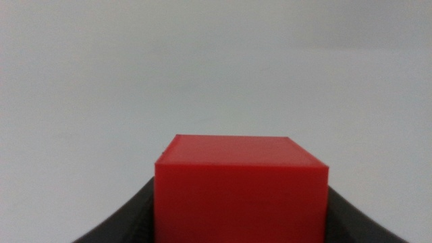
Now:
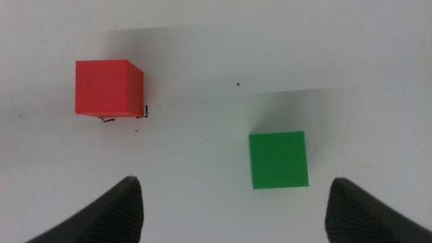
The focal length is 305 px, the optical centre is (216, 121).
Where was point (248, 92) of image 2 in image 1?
out of view
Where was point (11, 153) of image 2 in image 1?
out of view
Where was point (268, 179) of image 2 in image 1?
out of view
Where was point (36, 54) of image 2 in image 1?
out of view
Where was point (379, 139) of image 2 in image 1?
out of view
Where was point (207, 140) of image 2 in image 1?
out of view
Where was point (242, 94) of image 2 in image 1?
out of view
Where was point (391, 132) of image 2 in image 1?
out of view
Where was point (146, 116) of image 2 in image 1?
out of view
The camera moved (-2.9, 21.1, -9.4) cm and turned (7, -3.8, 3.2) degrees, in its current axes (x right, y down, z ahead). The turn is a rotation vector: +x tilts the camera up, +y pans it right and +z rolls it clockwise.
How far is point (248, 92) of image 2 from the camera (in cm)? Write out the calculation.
Match in image 1: out of view, so can't triangulate
Depth ≈ 33.0 cm
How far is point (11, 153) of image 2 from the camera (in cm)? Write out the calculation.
Match in image 1: out of view, so can't triangulate
Depth ≈ 34.3 cm
